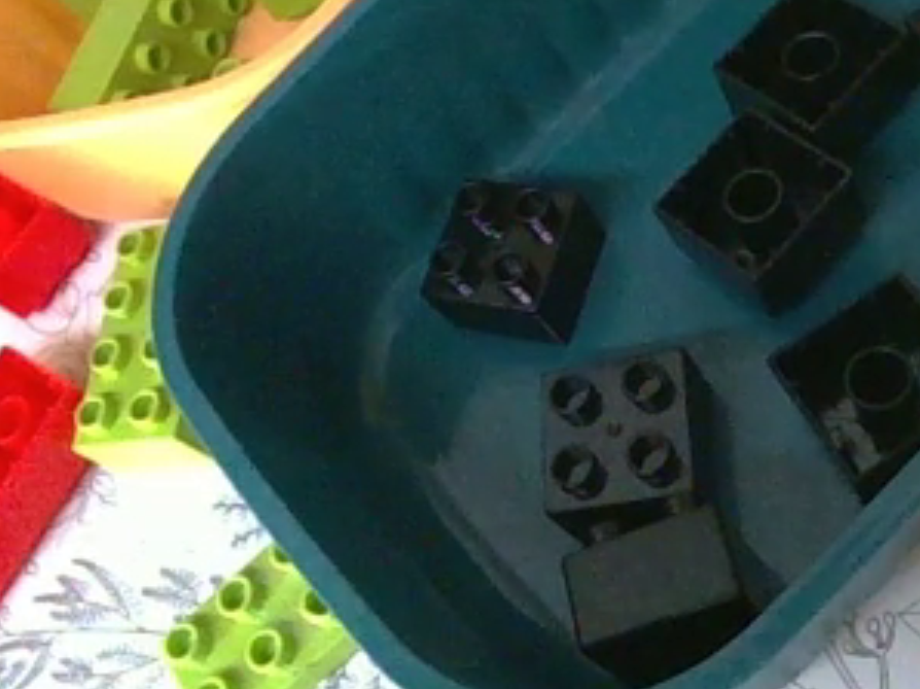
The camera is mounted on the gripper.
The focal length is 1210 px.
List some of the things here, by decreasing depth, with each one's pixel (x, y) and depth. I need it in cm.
1. green toy block: [128, 418], 29.2 cm
2. black toy block: [520, 261], 27.1 cm
3. black toy block: [767, 211], 26.6 cm
4. black toy block: [622, 437], 24.6 cm
5. black toy block: [652, 604], 21.4 cm

